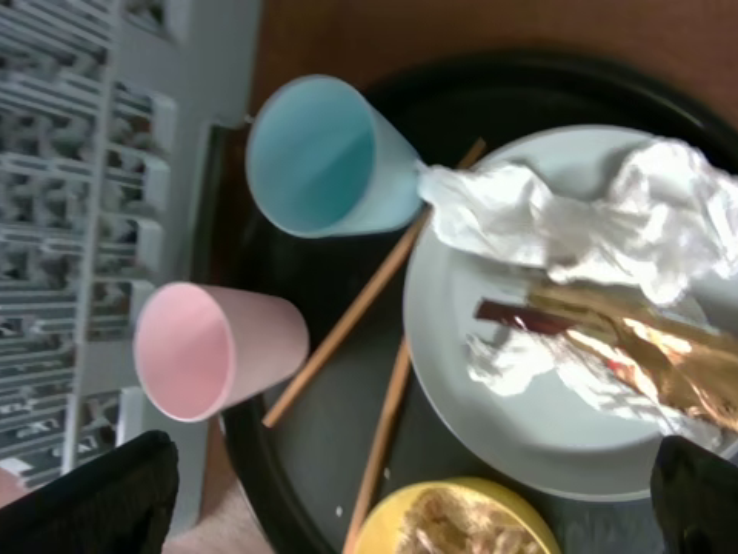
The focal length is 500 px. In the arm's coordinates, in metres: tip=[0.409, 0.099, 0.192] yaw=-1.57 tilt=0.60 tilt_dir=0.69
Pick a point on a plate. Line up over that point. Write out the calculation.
Plate: pixel (572, 451)
Where the gripper would land: (549, 354)
Offset right in the picture: about 0.009 m
Offset up in the picture: about -0.054 m
Picture right, in the arm's axes = (cos(yaw), sin(yaw)) = (cos(-1.57), sin(-1.57)) = (0.001, -1.000)
Picture up, in the arm's axes = (-sin(yaw), cos(yaw)) = (1.000, 0.001)
Move = offset right * picture right + offset up * picture up = 0.009 * (0.001, -1.000) + (-0.054) * (1.000, 0.001) = (-0.054, -0.009) m
New position = tip + move = (0.409, 0.099) + (-0.054, -0.009) = (0.355, 0.090) m
Length of the move = sqrt((-0.054)^2 + (-0.009)^2) = 0.055 m
Lined up before moving (within 0.02 m)? 0.055 >= 0.02, so no
